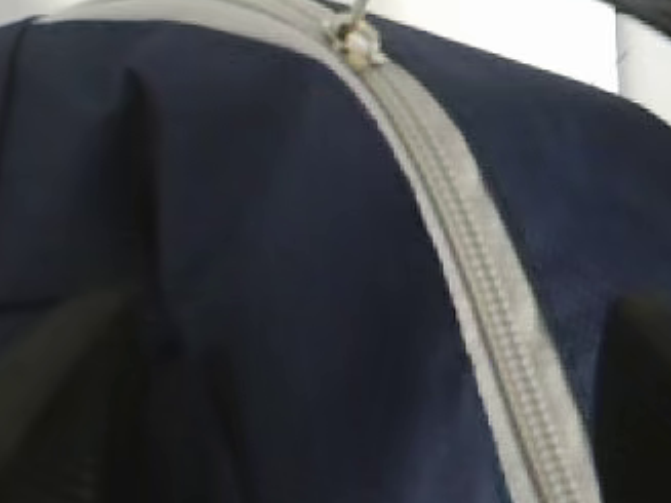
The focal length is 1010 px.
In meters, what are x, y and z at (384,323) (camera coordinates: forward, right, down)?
(0.132, 0.006, 0.009)

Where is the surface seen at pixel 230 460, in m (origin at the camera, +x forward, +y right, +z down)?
(0.124, -0.012, 0.024)

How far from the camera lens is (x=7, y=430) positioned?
86 mm

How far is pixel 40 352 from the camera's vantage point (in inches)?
3.91

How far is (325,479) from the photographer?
12.4 cm

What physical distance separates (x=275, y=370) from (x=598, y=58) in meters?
0.635

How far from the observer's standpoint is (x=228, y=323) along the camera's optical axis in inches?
5.11

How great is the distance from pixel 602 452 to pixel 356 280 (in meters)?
0.037

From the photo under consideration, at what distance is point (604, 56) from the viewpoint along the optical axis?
0.724 metres

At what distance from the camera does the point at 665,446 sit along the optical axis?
10.1 cm

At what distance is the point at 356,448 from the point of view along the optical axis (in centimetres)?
12.6

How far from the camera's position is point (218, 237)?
5.31 inches

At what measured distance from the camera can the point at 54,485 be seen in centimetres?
9.5

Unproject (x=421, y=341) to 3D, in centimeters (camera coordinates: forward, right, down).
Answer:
(13.2, 1.1, 1.1)
